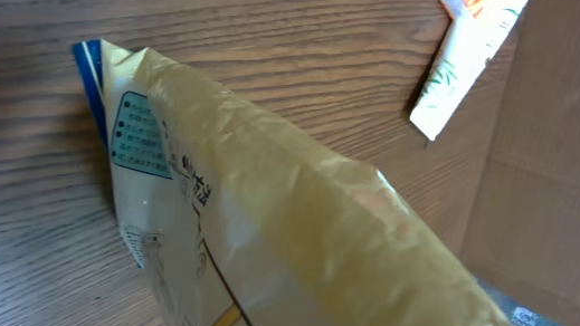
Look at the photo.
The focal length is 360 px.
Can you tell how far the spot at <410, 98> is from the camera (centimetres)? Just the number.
37.9

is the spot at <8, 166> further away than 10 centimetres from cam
yes

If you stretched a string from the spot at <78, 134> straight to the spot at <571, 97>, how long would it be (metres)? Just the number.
0.570

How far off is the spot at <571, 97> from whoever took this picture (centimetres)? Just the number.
49.1

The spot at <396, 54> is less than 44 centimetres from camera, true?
yes

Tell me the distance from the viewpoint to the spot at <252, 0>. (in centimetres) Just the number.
21.6

